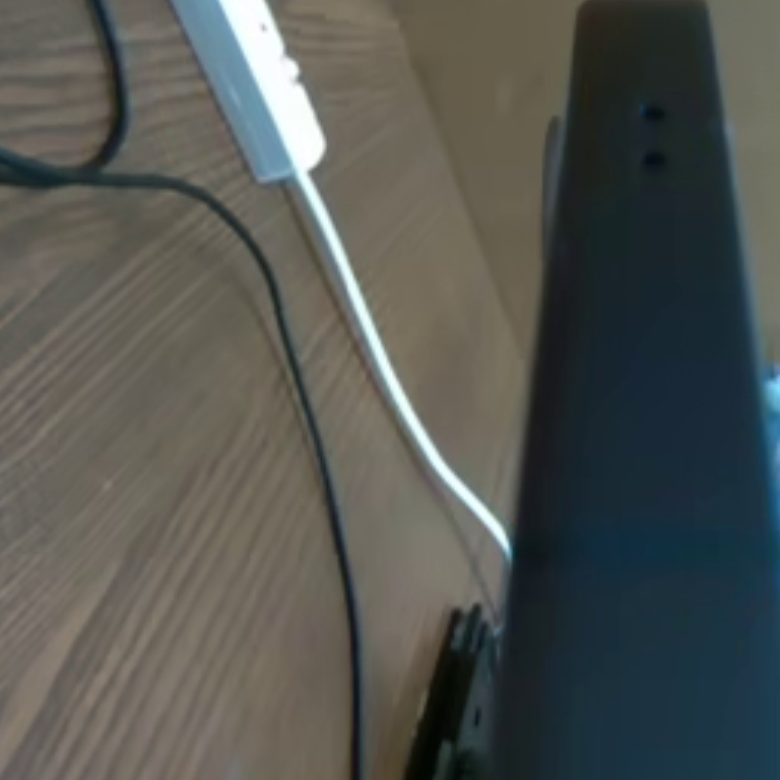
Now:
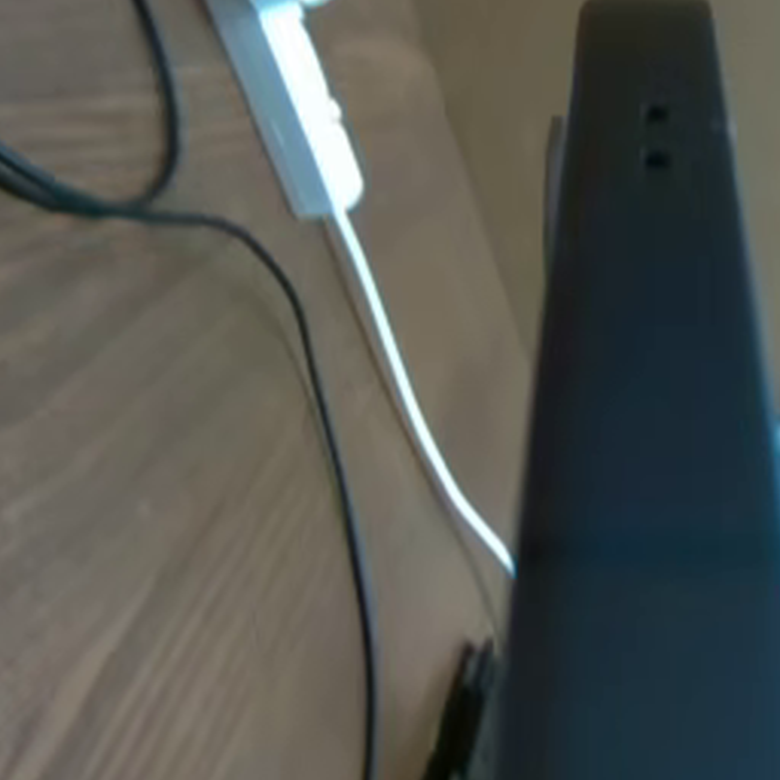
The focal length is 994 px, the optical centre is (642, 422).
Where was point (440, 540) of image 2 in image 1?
[422, 505]
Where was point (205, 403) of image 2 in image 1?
[169, 375]
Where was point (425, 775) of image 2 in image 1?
[415, 742]
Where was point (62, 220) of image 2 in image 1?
[5, 190]
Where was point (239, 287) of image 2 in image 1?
[200, 255]
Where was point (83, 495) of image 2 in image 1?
[42, 474]
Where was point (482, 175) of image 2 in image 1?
[454, 133]
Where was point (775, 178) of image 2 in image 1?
[752, 126]
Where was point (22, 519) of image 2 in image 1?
out of view
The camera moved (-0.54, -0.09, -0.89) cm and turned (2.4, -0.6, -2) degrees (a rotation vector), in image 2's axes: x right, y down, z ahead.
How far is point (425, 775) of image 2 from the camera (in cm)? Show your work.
Same point in image 1: (415, 742)
Lens distortion: small
With the camera's turn undone = (415, 742) rotated by (-2.4, 0.6, 2) degrees = (411, 780)
Parallax in x = 411 − 425 = -14 px
Pixels from centre = 411 − 642 = -231 px
Depth = (focal length × move right − pixels from centre × move ahead) ÷ parallax = (994 × (-0.54) − (-231) × (-0.89)) ÷ (-14) = (-536.76 − 205.59) ÷ (-14) = -742.35 ÷ (-14) = 53.0 cm
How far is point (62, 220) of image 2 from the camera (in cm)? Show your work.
Same point in image 1: (5, 190)
Lens distortion: too large to triangulate
Depth ≈ 34.5 cm
